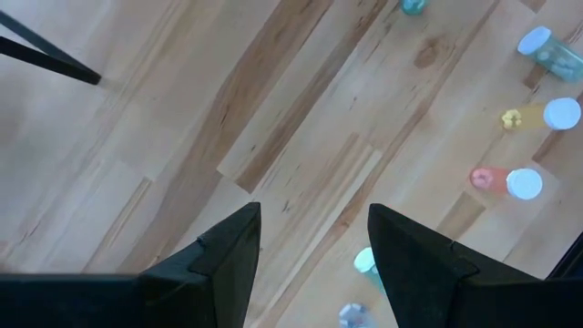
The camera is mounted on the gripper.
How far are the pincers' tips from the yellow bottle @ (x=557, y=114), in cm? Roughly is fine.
around 26 centimeters
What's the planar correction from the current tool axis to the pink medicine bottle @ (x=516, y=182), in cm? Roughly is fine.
right: 18 centimeters, then down: 4 centimeters
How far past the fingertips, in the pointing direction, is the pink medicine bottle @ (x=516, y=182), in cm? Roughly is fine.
around 13 centimeters
